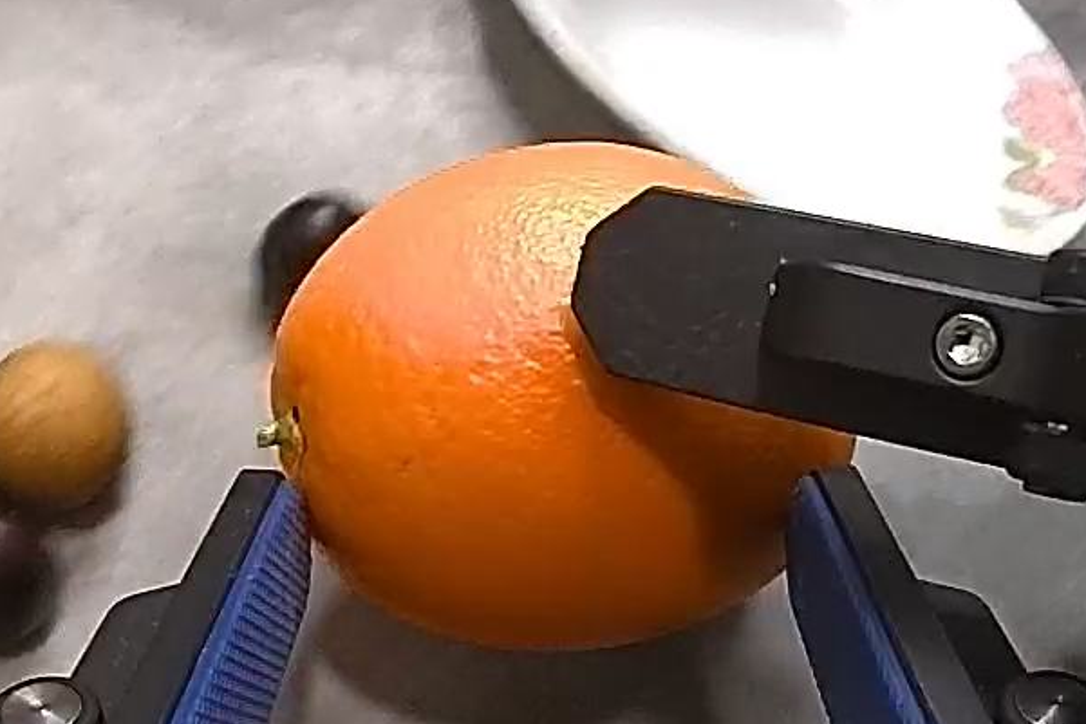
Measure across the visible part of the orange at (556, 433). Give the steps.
Real size ≈ 6.0 cm
Edge pixels: (438, 171), (647, 635)
Apparent size = √((647 − 438)² + (635 − 171)²) = 509 px
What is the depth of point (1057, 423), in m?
0.076
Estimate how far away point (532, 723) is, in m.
0.155
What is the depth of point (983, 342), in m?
0.081
